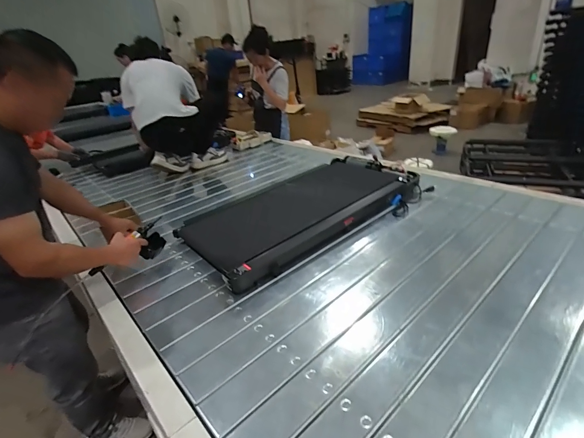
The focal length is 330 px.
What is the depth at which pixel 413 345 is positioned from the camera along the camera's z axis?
800 mm

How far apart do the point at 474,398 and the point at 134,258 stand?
1.066 m

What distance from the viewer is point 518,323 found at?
0.833 meters

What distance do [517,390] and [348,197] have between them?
43.07 inches

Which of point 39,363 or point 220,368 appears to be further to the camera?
point 39,363

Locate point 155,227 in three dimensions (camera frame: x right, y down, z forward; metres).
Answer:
(-0.620, 0.038, 1.501)

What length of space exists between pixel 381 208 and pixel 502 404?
87.0 cm

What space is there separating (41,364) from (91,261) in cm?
36.9

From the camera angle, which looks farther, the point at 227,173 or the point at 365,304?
the point at 227,173

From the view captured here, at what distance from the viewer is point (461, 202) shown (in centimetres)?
147.9

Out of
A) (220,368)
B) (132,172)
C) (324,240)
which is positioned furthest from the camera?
(132,172)

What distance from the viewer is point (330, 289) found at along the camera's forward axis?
41.04 inches

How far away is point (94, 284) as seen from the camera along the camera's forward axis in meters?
1.109

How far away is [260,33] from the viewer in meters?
2.571

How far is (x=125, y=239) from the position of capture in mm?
1111

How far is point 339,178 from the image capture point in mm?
1718

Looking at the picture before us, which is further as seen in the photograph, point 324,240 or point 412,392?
point 324,240

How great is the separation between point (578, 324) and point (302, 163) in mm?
1714

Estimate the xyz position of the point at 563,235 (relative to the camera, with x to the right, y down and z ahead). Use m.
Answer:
(0.972, 0.057, 1.181)

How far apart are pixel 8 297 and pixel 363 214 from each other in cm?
117.7

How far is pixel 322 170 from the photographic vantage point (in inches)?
70.26

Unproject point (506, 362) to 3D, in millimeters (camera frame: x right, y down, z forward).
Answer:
(476, 319, 733)

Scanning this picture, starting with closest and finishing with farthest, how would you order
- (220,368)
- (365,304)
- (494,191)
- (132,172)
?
(220,368) < (365,304) < (494,191) < (132,172)
